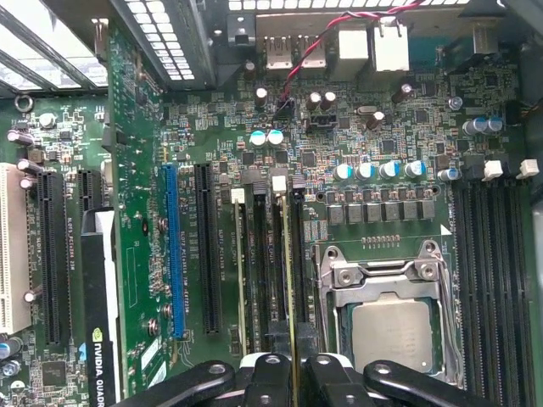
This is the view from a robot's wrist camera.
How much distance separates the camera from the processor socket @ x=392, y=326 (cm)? Roughly 18.1 centimeters from the viewpoint.
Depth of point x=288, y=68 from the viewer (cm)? Depth: 17.4 centimeters.
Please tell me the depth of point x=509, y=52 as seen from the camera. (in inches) Approximately 7.7 inches.
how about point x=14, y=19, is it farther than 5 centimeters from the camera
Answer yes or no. Yes
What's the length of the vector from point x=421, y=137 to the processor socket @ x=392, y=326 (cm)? It's about 10.7 centimeters.
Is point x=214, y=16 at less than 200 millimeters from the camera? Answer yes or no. Yes
